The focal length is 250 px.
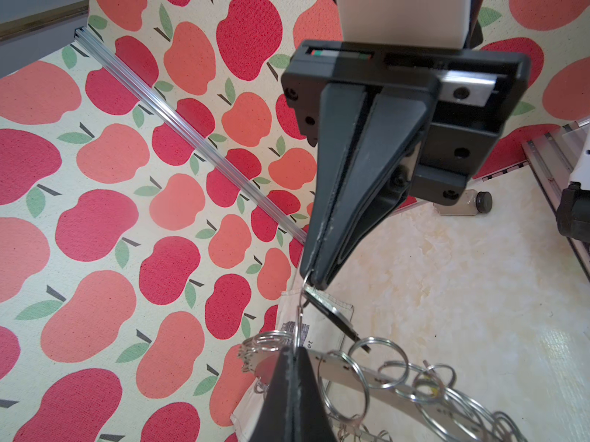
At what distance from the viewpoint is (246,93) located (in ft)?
2.266

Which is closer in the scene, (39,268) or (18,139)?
(39,268)

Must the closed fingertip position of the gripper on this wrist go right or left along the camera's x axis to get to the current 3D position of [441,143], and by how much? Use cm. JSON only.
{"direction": "right", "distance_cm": 7.2}

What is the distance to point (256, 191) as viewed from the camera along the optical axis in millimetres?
950

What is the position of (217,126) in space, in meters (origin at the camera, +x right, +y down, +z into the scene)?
(-0.256, -0.289, 0.802)

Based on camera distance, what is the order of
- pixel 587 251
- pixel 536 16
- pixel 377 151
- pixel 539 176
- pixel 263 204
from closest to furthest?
pixel 377 151 → pixel 587 251 → pixel 536 16 → pixel 539 176 → pixel 263 204

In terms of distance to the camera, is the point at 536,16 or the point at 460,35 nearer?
the point at 460,35

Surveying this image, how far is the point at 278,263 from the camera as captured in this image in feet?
3.148

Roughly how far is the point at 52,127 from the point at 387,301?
924 mm

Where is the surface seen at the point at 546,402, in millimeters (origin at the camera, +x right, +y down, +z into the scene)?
(336, 226, 339)

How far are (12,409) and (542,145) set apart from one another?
1154mm

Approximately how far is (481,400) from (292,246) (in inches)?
28.70

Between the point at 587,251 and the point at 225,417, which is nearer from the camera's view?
the point at 587,251

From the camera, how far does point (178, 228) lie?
0.747m

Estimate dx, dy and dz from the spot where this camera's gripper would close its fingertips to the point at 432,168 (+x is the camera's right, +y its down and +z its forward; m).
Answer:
(0.076, -0.076, 0.039)

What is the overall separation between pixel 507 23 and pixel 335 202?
60.9cm

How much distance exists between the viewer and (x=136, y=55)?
2.318 feet

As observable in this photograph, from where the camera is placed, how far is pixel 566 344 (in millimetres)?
356

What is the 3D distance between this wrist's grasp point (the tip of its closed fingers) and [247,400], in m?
0.715

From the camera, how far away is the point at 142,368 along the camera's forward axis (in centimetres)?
58.9

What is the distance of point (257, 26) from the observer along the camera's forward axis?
1.850 ft

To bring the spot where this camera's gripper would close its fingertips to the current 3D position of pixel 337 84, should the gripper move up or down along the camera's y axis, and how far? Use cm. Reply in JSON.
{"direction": "up", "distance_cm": 10.6}

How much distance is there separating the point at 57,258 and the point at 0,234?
10.2cm

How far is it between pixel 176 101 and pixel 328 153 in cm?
84.6

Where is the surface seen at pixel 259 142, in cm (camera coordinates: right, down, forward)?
(-11.6, -23.9, 79.7)

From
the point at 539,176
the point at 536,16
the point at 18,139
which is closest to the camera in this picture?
the point at 536,16

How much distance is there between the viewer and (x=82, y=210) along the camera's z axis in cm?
60.8
